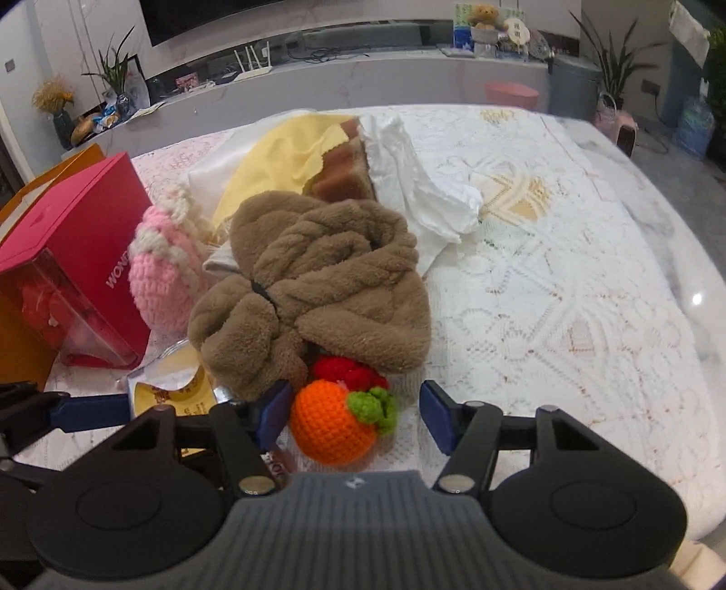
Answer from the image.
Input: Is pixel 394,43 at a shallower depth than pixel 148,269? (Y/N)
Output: N
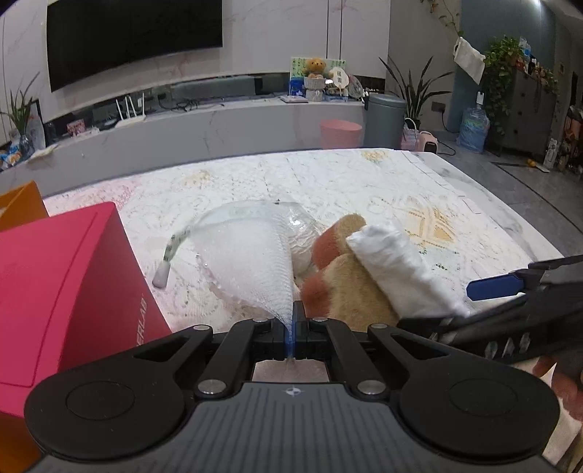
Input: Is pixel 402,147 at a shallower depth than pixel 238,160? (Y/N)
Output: N
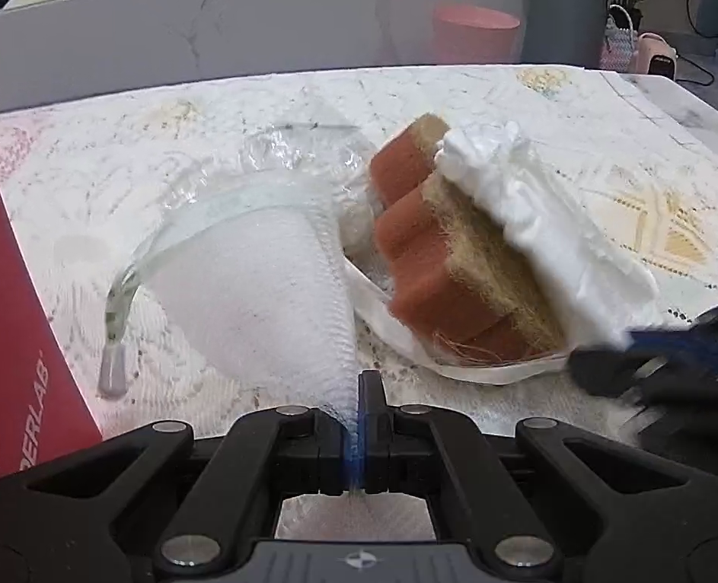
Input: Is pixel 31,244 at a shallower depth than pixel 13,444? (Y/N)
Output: N
